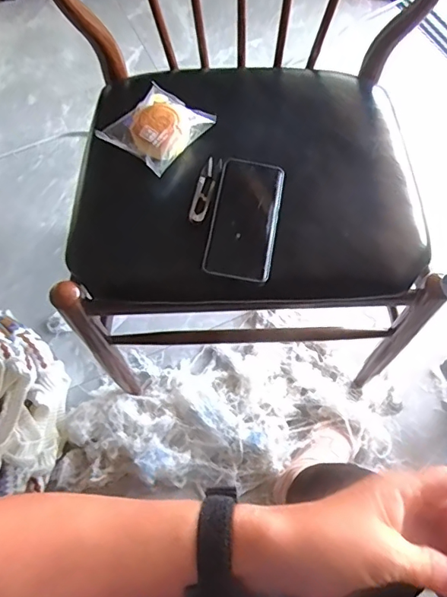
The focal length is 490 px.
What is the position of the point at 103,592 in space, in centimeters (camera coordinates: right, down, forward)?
(-7.0, 17.2, 29.3)

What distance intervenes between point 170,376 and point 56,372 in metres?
0.208

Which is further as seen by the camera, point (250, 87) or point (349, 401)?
point (349, 401)

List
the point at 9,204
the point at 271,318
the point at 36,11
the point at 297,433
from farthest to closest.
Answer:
1. the point at 36,11
2. the point at 9,204
3. the point at 271,318
4. the point at 297,433

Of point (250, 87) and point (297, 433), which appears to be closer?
point (250, 87)

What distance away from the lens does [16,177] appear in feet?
3.749

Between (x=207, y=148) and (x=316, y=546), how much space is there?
490 mm

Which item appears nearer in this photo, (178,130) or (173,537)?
(173,537)

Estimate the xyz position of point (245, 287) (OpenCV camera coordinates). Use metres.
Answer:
(0.027, -0.012, 0.562)

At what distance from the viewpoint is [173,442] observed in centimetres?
86.9

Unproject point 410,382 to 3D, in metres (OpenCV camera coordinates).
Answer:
(0.359, 0.160, 0.915)

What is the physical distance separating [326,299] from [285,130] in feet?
0.769

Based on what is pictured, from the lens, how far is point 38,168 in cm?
117.4

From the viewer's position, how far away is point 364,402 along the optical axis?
896mm

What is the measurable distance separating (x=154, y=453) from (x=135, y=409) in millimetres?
86

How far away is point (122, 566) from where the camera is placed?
0.956 feet

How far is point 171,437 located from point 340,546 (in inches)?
24.44

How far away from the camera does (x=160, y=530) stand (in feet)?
0.960

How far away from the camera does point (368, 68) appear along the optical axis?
2.270 ft

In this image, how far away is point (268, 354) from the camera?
94.0 cm

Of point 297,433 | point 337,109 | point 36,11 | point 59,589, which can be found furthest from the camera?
point 36,11

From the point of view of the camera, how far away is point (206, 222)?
58.4 centimetres

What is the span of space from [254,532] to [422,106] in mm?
1041
